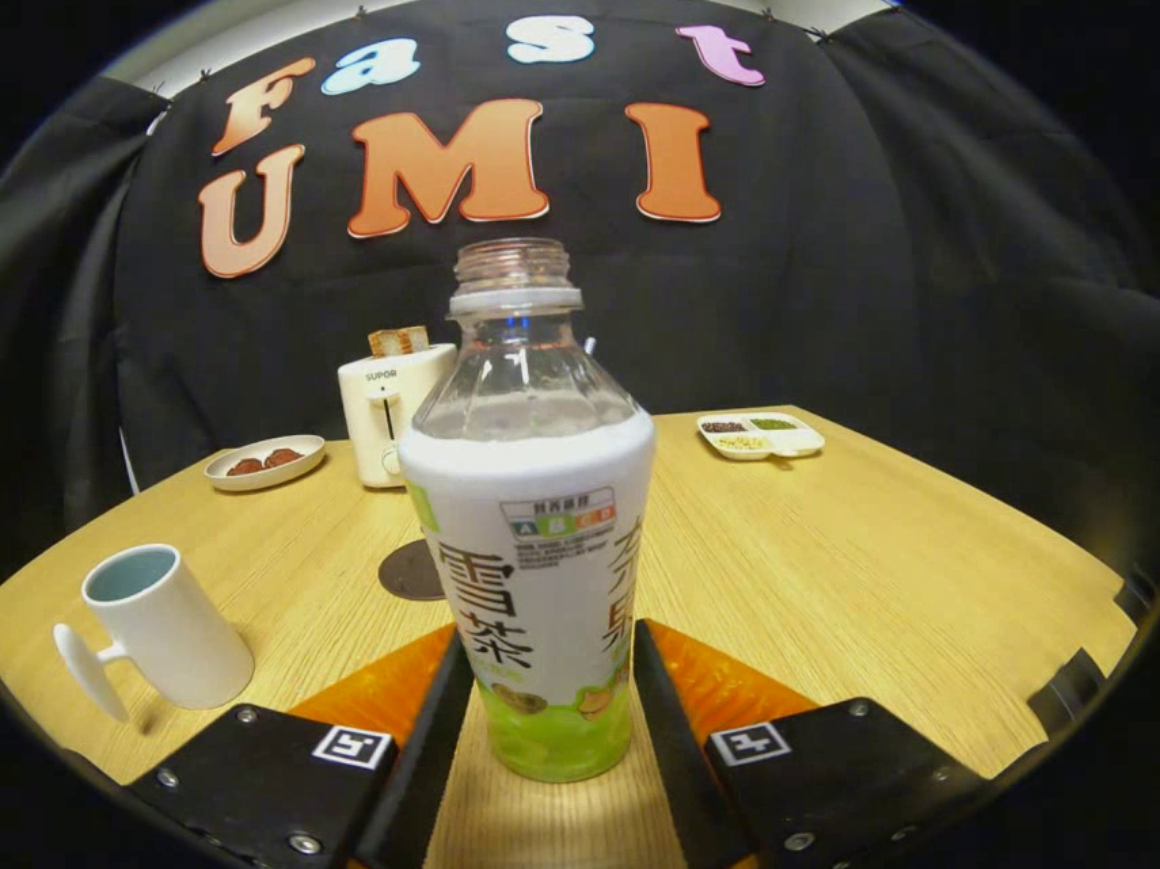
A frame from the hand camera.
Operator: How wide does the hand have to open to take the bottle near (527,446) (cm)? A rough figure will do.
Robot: 5 centimeters
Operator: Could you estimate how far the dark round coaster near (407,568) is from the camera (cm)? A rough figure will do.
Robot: 30 centimeters
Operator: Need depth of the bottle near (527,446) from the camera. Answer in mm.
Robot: 84 millimeters
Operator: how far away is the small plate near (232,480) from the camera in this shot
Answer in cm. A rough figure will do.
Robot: 47 centimeters
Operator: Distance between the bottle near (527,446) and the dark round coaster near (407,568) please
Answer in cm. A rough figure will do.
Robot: 26 centimeters
